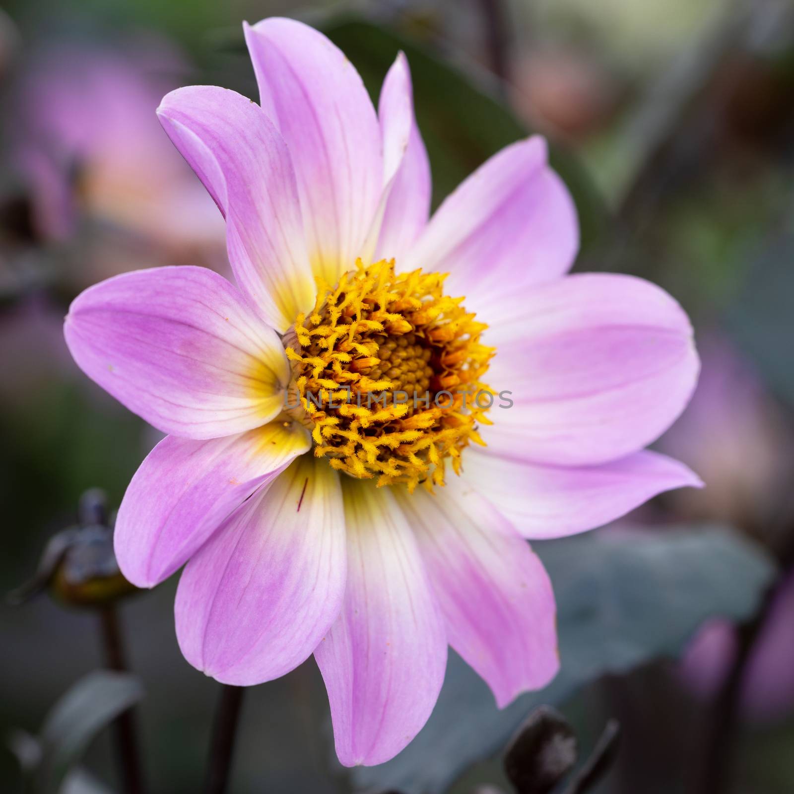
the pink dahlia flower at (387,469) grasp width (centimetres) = 9
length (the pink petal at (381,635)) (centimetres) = 3
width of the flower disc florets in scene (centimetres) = 3
